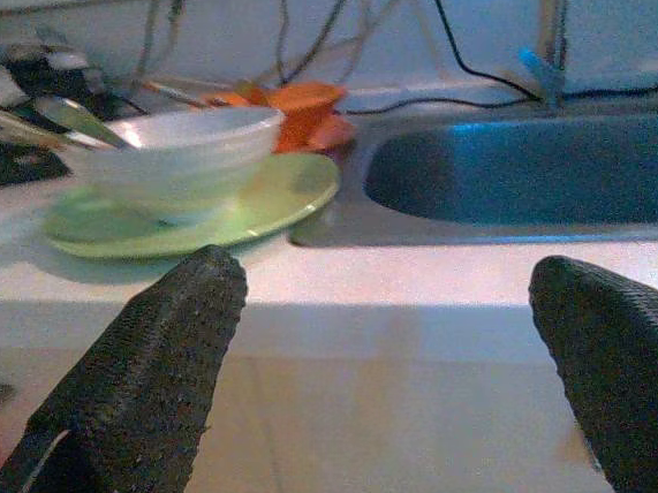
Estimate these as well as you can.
1. How far does the camera sit from the white bowl at column 176, row 161?
29.6 cm
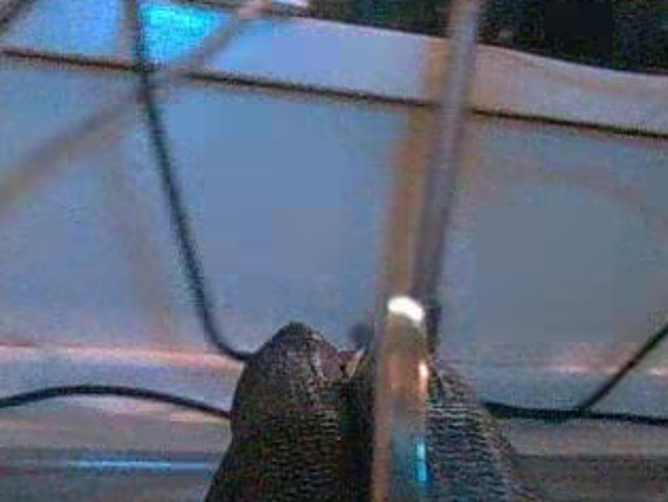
2. How far does the camera sit from the metal utensil at column 398, row 439?
6.6 cm
